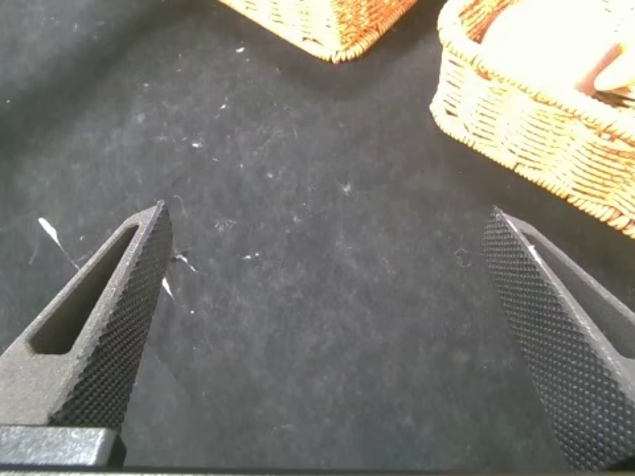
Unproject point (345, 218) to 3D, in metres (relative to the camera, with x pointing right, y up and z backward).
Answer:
(0.017, 0.012, -0.265)

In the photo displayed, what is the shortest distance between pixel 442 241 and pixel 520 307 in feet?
0.459

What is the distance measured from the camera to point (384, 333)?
23.3cm

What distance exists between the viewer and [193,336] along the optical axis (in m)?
0.251

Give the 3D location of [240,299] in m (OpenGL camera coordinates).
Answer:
(-0.047, -0.037, -0.256)

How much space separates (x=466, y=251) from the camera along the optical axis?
0.243 m

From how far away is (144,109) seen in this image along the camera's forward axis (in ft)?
1.098

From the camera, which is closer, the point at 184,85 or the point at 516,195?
the point at 516,195

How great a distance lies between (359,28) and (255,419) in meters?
0.264

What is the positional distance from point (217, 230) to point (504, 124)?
0.590ft

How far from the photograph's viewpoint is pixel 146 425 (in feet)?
0.769

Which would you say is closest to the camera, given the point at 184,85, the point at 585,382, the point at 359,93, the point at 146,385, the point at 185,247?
the point at 585,382

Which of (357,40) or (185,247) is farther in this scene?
(357,40)

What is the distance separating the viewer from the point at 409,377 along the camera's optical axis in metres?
0.222

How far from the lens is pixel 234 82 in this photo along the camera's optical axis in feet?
1.077

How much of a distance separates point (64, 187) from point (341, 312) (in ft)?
0.767

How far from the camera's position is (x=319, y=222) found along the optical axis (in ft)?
0.874

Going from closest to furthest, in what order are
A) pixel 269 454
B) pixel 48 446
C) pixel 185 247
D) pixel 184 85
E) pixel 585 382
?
pixel 48 446 → pixel 585 382 → pixel 269 454 → pixel 185 247 → pixel 184 85

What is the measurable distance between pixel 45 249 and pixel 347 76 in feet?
0.815

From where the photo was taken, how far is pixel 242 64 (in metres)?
0.334

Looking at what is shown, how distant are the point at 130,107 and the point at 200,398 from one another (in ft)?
0.775

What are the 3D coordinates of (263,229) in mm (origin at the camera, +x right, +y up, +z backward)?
(-34, 5, -272)

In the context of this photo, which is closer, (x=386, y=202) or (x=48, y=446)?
(x=48, y=446)
